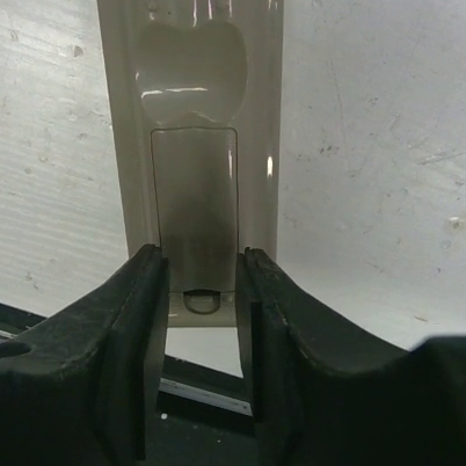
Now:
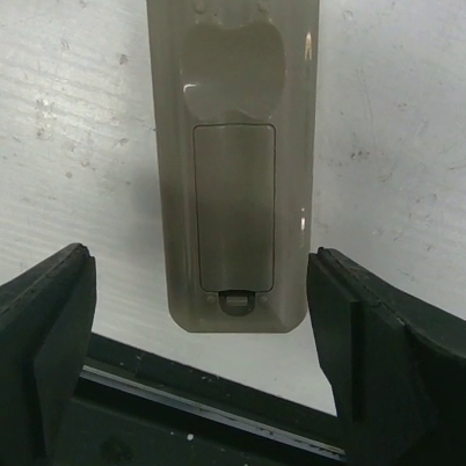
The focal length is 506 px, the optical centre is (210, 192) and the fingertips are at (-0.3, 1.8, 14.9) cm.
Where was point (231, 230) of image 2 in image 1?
[194, 233]
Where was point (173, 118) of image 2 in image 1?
[130, 118]
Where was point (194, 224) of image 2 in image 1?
[155, 226]
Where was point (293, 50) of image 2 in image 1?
[255, 52]
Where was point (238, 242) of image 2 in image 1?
[201, 245]
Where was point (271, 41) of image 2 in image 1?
[232, 41]
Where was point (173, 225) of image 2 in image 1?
[135, 224]
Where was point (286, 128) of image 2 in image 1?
[249, 131]
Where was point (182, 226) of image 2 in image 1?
[144, 227]
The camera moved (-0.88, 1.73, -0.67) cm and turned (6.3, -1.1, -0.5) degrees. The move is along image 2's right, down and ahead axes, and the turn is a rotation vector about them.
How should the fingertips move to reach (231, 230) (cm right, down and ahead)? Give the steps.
Same point in image 1: (194, 233)
Lens distortion: small
With the camera's turn undone = (194, 233) rotated by (-6.3, 1.1, 0.5) degrees = (203, 290)
Disparity in y = 290 - 230 = 60 px
Pixels from centre = 290 - 192 = 98 px
Depth = (focal length * move down - pixels from centre * move ahead) / disparity = (506 * 1.73 - 98 * (-0.67)) / 60 = (875.38 - (-65.66)) / 60 = 941.04 / 60 = 15.7 cm
Right of the camera = (x - centre x) * depth / focal length = (231 - 210) * 15.7 / 506 = 0.7 cm
Down from the camera = (y - centre y) * depth / focal length = (230 - 192) * 15.7 / 506 = 1.2 cm
From the fingertips = (right, down, depth) - fingertips = (0.7, 1.2, 15.7) - (-0.3, 1.8, 14.9) = (1.0, -0.6, 0.8) cm
Between the fingers? maybe
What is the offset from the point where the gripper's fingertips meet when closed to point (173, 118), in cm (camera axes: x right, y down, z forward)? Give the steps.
Same point in image 1: (130, 118)
Lens distortion: small
With the camera's turn undone = (130, 118) rotated by (-6.3, 1.1, 0.5) degrees = (141, 174)
Disparity in y = 174 - 118 = 56 px
Pixels from centre = 174 - 192 = -18 px
Depth = (focal length * move down - pixels from centre * move ahead) / disparity = (506 * 1.73 - (-18) * (-0.67)) / 56 = (875.38 - 12.06) / 56 = 863.32 / 56 = 15.4 cm
Right of the camera = (x - centre x) * depth / focal length = (173 - 210) * 15.4 / 506 = -1.1 cm
Down from the camera = (y - centre y) * depth / focal length = (118 - 192) * 15.4 / 506 = -2.3 cm
From the fingertips = (right, down, depth) - fingertips = (-1.1, -2.3, 15.4) - (-0.3, 1.8, 14.9) = (-0.8, -4.1, 0.5) cm
Between the fingers? no
